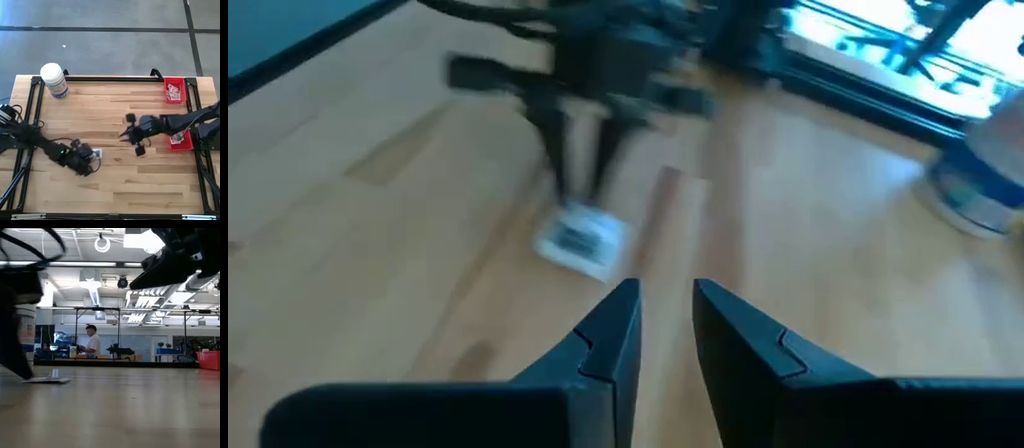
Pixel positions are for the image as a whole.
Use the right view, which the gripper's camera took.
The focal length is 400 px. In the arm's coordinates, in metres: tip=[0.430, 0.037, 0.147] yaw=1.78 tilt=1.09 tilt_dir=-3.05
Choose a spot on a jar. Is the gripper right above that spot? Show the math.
Jar: pixel (981, 187)
Going straight down, the gripper lands at: (587, 435)
Error right in the picture ≈ 0.358 m
Error up in the picture ≈ 0.226 m
Picture right, in the arm's axes = (cos(yaw), sin(yaw)) = (cos(1.78), sin(1.78)) = (-0.208, 0.978)
Picture up, in the arm's axes = (-sin(yaw), cos(yaw)) = (-0.978, -0.208)
Move = error right × picture right + error up × picture up = 0.358 × (-0.208, 0.978) + 0.226 × (-0.978, -0.208) = (-0.295, 0.303) m
Goal = tip + move = (0.430, 0.037) + (-0.295, 0.303) = (0.135, 0.340) m
Distance to move = √((-0.295)² + 0.303²) = 0.423 m
Lined up (within 0.02 m)? 0.423 ≥ 0.02, so no
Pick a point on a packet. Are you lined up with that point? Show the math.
Packet: pixel (580, 239)
Going straight down, the gripper lands at: (587, 435)
Error right in the picture ≈ -0.017 m
Error up in the picture ≈ 0.128 m
Picture right, in the arm's axes = (cos(yaw), sin(yaw)) = (cos(1.78), sin(1.78)) = (-0.208, 0.978)
Picture up, in the arm's axes = (-sin(yaw), cos(yaw)) = (-0.978, -0.208)
Move = error right × picture right + error up × picture up = -0.017 × (-0.208, 0.978) + 0.128 × (-0.978, -0.208) = (-0.122, -0.043) m
Goal = tip + move = (0.430, 0.037) + (-0.122, -0.043) = (0.308, -0.006) m
Distance to move = √((-0.122)² + (-0.043)²) = 0.129 m
Lined up (within 0.02 m)? 0.129 ≥ 0.02, so no
